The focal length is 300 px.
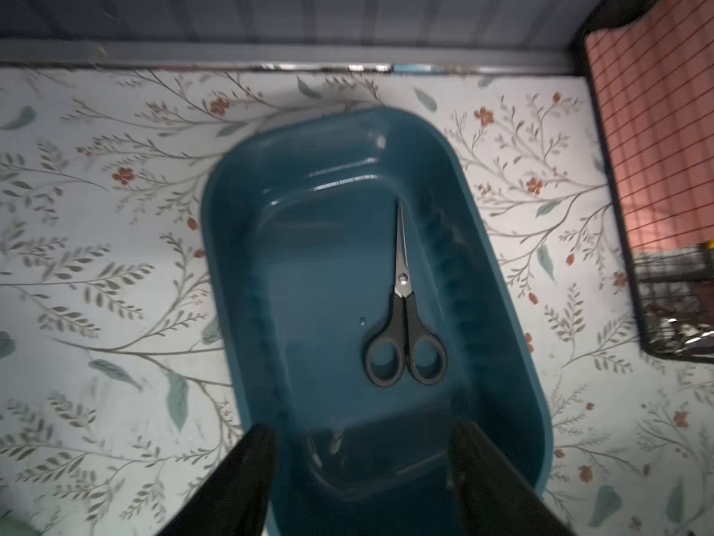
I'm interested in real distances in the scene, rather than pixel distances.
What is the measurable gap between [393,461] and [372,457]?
0.016 m

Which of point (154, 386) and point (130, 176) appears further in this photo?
point (130, 176)

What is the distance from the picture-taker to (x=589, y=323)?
0.834ft

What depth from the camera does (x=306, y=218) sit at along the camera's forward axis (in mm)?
244

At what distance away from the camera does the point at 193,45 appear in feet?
0.944

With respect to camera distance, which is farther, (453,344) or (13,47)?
(13,47)

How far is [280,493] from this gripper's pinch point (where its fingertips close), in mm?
103

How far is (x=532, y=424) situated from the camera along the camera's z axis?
0.179 metres

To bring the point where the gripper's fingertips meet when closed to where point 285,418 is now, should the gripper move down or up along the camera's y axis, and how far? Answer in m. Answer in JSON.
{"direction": "down", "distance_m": 0.048}

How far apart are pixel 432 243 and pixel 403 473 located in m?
0.161

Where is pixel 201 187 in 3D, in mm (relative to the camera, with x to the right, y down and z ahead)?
(-127, -61, 244)

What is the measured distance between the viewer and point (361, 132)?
0.211 m

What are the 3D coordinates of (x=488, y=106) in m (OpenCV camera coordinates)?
(0.124, -0.143, 0.283)

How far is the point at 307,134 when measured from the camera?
19.6 centimetres

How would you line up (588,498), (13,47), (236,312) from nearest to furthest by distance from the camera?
(236,312) < (588,498) < (13,47)

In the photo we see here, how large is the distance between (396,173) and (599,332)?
213mm

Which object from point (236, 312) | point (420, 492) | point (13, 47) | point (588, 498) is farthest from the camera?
point (13, 47)

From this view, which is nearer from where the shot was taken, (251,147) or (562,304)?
(251,147)

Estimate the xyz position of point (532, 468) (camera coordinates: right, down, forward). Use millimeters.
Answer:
(101, 108, 172)

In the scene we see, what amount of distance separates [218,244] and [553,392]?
269 millimetres

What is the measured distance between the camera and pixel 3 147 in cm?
23.5

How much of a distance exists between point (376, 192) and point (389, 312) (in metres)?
0.094

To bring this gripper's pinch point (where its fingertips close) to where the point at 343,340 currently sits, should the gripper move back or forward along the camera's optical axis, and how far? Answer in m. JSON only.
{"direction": "forward", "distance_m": 0.135}

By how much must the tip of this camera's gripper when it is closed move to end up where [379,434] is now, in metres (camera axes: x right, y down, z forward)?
(0.016, 0.064, 0.125)

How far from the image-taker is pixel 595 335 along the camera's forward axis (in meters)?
0.253

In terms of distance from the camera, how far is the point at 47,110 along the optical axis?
0.797 ft

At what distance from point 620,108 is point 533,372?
25.0 cm
